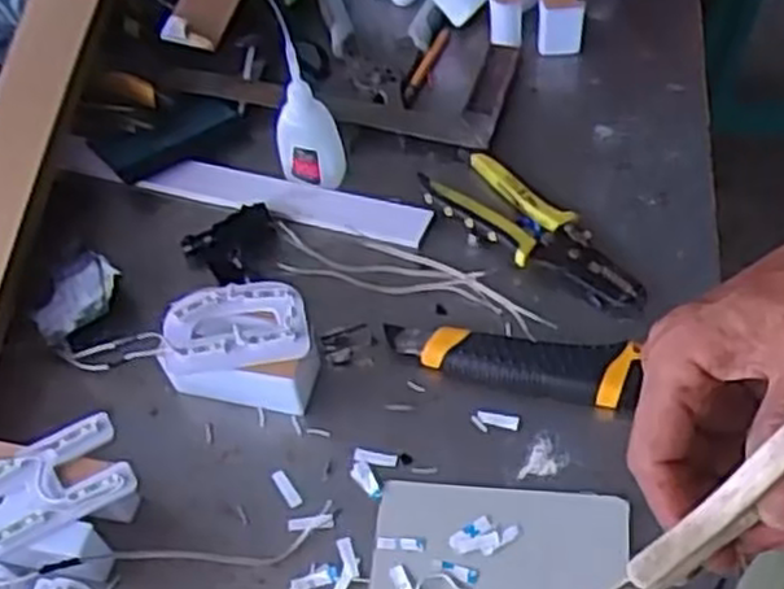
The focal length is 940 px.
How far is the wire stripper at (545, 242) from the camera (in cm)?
62.7
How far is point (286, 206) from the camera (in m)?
0.650
